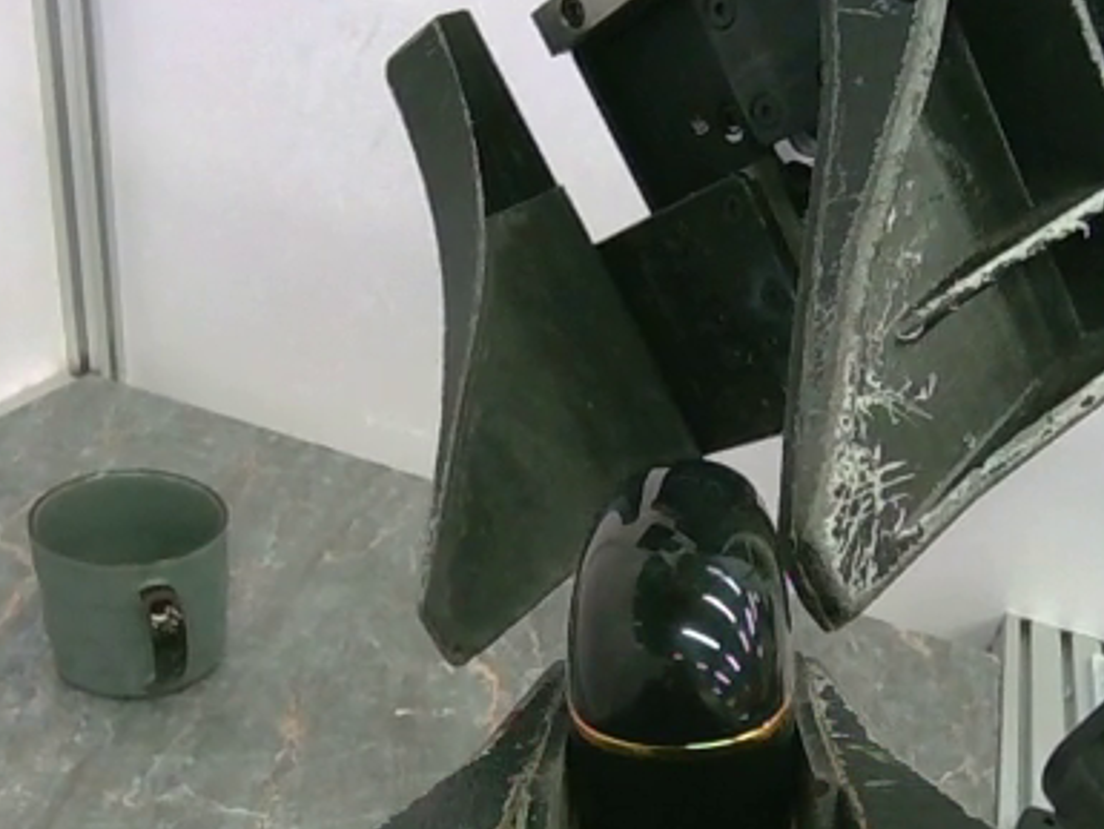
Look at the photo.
From where this photo was taken, how far away is the small grey cup-like cylinder? [cm] Round it. Number only.
Answer:
53
Can u tell how long the small grey cup-like cylinder is
[cm] Round it. Number only.
Answer:
12
